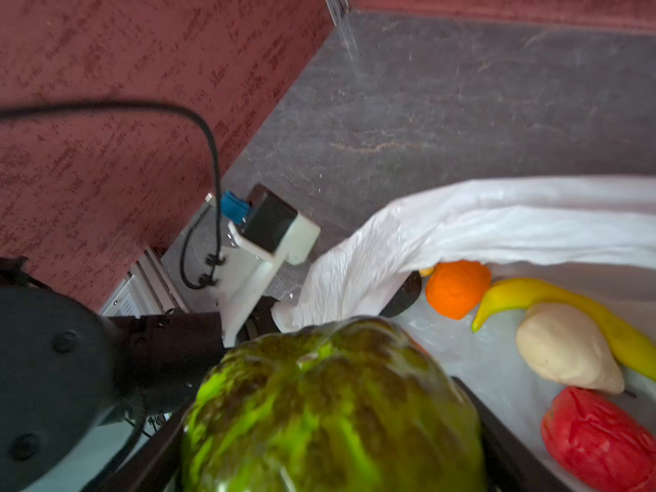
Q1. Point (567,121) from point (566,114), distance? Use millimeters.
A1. Somewhere around 11 mm.

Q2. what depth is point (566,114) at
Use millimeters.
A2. Estimated at 372 mm.

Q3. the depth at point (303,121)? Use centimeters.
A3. 58.6 cm from the camera.

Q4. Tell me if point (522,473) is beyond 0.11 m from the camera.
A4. No

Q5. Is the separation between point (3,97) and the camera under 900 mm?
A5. Yes

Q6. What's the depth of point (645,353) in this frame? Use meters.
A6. Its depth is about 0.246 m.

